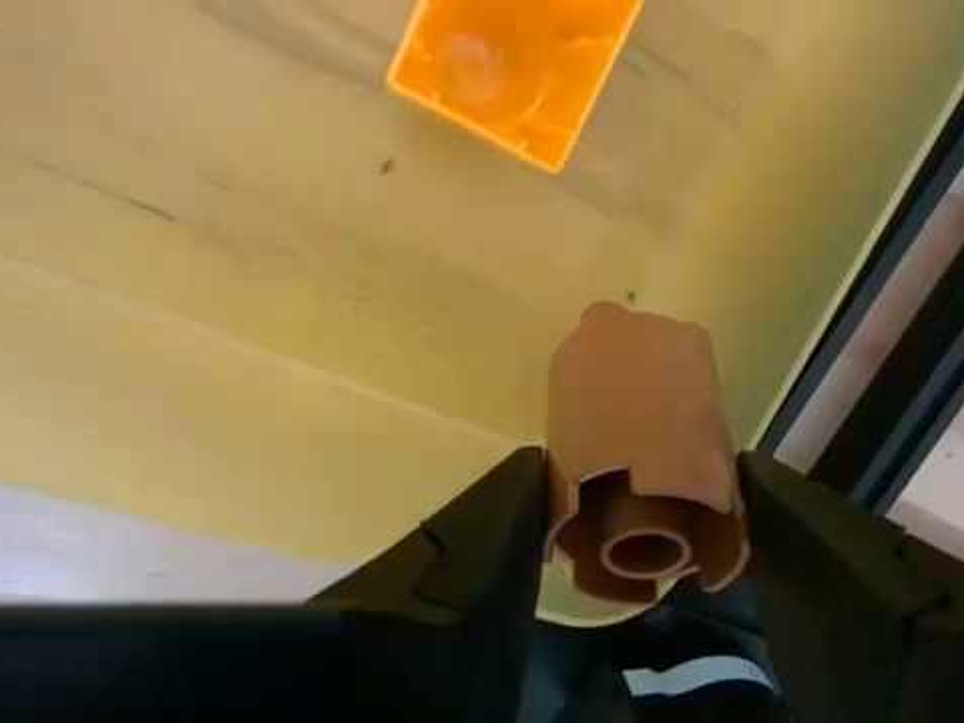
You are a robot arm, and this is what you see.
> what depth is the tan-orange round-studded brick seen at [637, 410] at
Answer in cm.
9.9
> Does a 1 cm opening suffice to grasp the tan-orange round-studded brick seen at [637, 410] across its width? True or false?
false
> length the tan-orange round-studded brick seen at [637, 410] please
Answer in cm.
4.8
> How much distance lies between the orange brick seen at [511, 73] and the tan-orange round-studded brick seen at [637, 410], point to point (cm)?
9.9
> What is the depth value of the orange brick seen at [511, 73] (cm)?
15.5
